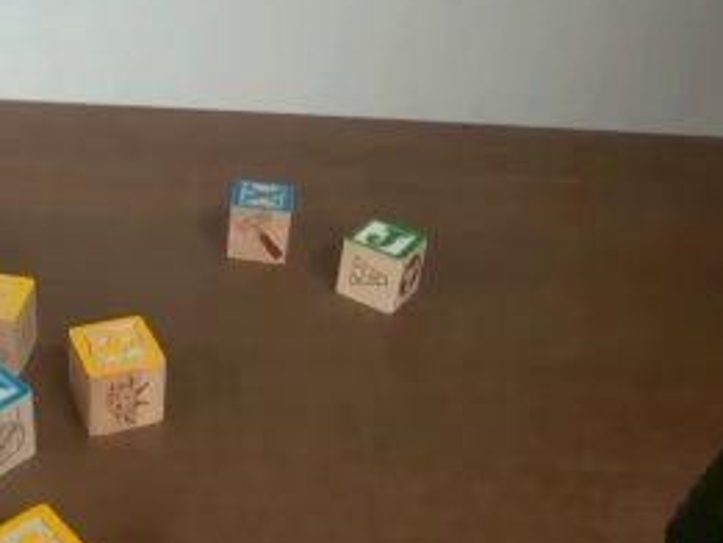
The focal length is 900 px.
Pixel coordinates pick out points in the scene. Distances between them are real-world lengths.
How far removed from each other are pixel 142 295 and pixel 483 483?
0.176 m

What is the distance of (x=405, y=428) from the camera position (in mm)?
378

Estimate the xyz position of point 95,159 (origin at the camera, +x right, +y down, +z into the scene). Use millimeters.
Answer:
(-164, -69, 537)

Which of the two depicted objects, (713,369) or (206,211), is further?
(206,211)

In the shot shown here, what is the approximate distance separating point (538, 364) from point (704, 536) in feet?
1.115

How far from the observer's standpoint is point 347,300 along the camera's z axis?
1.473ft

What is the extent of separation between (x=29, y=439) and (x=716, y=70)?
1.776 feet

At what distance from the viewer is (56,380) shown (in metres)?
0.363

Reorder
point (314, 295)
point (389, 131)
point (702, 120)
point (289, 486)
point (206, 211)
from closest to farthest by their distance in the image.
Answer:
1. point (289, 486)
2. point (314, 295)
3. point (206, 211)
4. point (389, 131)
5. point (702, 120)

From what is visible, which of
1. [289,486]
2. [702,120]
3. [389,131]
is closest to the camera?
[289,486]

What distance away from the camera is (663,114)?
0.684 metres

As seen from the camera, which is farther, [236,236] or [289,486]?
[236,236]

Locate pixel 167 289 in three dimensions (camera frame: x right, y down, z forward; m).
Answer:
(-0.095, 0.009, 0.433)

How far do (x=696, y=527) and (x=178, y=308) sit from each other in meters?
0.346

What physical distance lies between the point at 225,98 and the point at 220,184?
115 millimetres

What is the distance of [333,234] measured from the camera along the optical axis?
0.502m

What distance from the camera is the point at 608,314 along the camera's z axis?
0.476 m

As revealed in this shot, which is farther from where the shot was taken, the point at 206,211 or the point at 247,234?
the point at 206,211

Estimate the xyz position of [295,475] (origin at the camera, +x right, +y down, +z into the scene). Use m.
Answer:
(-0.026, 0.076, 0.345)

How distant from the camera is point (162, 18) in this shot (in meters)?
0.582

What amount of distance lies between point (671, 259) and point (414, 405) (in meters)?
0.213

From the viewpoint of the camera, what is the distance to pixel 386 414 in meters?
0.384

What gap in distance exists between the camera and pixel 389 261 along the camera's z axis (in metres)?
0.432
